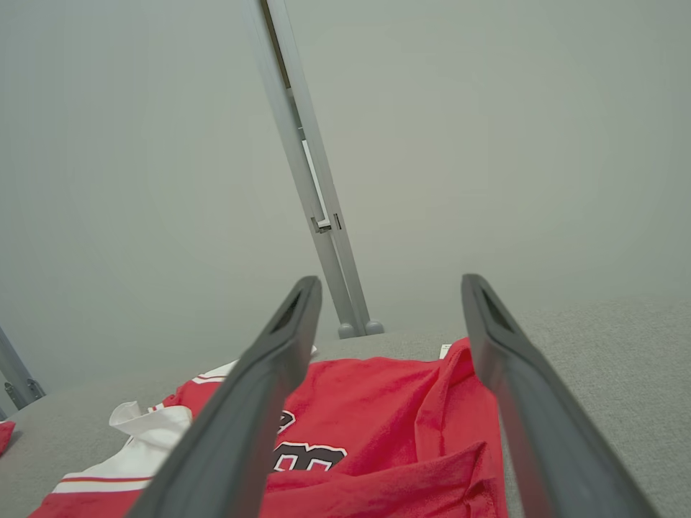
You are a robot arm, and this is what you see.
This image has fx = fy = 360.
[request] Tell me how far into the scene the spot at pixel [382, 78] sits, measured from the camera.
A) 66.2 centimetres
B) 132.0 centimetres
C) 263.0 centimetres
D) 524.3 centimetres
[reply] A
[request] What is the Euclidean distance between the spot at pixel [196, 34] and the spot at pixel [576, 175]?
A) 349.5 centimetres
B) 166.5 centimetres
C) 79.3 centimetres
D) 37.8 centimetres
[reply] C
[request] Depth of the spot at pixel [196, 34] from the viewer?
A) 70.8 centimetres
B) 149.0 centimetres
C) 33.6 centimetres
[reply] A
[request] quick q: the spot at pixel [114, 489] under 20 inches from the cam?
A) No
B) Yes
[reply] B
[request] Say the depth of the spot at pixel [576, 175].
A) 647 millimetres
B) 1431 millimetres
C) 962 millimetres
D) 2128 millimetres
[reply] A
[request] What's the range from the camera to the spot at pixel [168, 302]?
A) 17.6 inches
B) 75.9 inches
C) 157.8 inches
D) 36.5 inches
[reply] D
